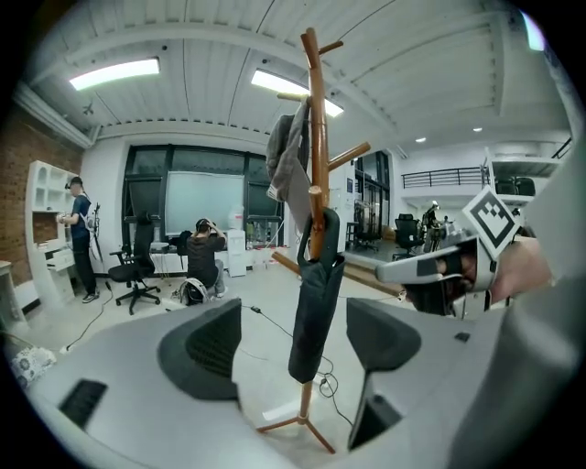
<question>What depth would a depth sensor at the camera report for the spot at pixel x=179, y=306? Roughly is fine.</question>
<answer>Depth: 3 feet.</answer>
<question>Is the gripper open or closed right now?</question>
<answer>The gripper is open, with a clear gap between its two dark fingertips.</answer>
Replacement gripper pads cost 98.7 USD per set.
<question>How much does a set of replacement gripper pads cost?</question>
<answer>A set of replacement gripper pads costs 98.7 USD.</answer>
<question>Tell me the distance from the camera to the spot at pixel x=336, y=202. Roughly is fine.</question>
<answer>About 9 feet from the camera.</answer>
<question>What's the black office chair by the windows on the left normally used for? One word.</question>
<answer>Sitting</answer>
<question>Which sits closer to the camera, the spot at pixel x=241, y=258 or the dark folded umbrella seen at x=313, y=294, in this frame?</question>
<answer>I'd say the dark folded umbrella seen at x=313, y=294.</answer>
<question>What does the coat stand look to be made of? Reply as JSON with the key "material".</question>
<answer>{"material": "wood"}</answer>
